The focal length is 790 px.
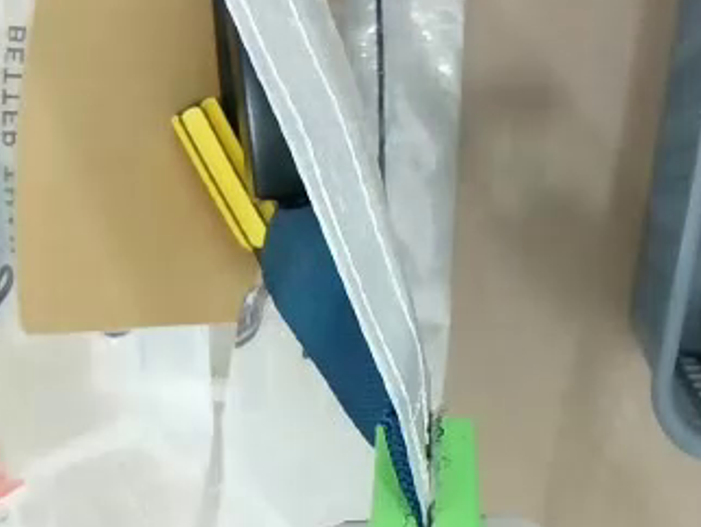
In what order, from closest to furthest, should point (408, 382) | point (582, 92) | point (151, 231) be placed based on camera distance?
point (408, 382) → point (151, 231) → point (582, 92)

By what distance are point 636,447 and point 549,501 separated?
0.167ft

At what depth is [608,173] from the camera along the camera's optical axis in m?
0.347

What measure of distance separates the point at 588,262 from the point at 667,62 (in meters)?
0.101

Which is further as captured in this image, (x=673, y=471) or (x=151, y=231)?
(x=673, y=471)

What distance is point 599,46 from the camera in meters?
0.341

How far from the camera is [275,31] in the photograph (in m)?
0.119

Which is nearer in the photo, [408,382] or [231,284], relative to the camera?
[408,382]

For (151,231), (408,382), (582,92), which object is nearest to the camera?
(408,382)

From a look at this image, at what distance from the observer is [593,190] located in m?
0.349

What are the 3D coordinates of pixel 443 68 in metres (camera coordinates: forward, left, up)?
(0.345, -0.040, 0.087)

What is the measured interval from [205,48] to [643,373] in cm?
24.3

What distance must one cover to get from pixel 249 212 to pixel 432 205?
9.5cm

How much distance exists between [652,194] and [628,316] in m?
0.058

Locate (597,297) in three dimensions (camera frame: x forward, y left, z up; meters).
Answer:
(0.354, -0.114, -0.015)

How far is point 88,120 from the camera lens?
0.263 meters

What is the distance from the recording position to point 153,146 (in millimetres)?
284

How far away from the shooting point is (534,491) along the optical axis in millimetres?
370

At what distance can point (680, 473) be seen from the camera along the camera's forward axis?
14.01 inches

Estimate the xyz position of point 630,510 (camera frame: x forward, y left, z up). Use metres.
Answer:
(0.362, -0.137, -0.123)

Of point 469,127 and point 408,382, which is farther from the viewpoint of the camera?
point 469,127

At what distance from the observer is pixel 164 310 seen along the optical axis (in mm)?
299
